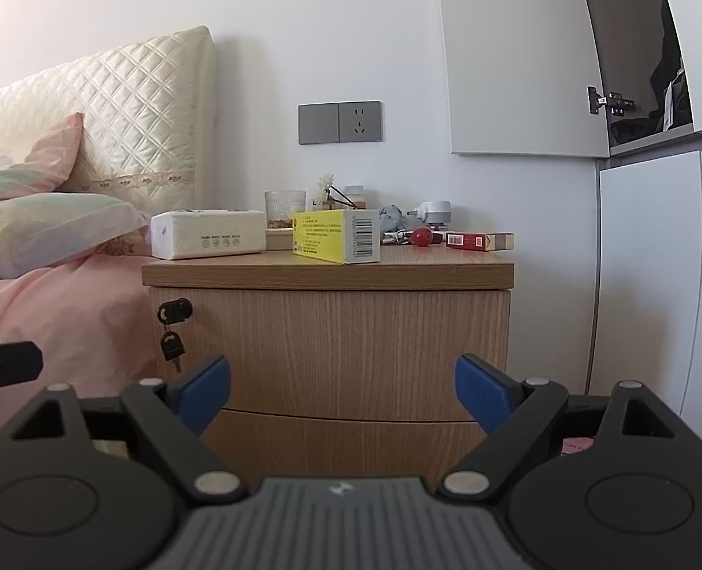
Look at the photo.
In this image, is the spot at pixel [225, 56] over 40 centimetres away from the camera?
[A] No
[B] Yes
=> [B] Yes
What's the depth to the spot at pixel [354, 470]?
[A] 45.3 centimetres
[B] 86.0 centimetres
[C] 23.9 centimetres
[D] 163.1 centimetres
=> [A] 45.3 centimetres
What's the camera's distance to the spot at pixel [323, 286]?
[A] 19.5 centimetres
[B] 89.2 centimetres
[C] 41.7 centimetres
=> [C] 41.7 centimetres
what depth is the spot at pixel [484, 288] at
[A] 65.4 centimetres
[B] 39.7 centimetres
[C] 107.7 centimetres
[D] 177.4 centimetres
=> [B] 39.7 centimetres
How far from the camera would you say the spot at pixel [93, 321] is?
[A] 94.9 centimetres
[B] 45.3 centimetres
=> [B] 45.3 centimetres
Based on this photo, what's the distance between the spot at pixel [556, 52] and the spot at pixel [484, 288]?
[A] 43.5 centimetres
[B] 66.5 centimetres
=> [B] 66.5 centimetres
depth from camera for the spot at pixel [556, 52]
[A] 72.7 centimetres
[B] 110.0 centimetres
=> [A] 72.7 centimetres
